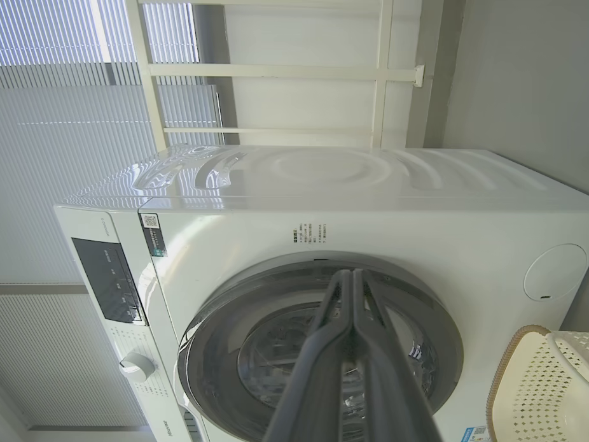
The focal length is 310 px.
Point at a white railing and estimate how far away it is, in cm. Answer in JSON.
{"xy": [378, 74], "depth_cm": 82.8}
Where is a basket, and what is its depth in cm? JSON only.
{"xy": [579, 419], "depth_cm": 51.7}
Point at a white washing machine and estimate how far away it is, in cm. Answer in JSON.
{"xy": [214, 234], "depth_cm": 40.2}
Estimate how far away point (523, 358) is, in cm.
51.5
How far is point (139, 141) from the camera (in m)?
0.970
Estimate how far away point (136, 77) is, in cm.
89.1
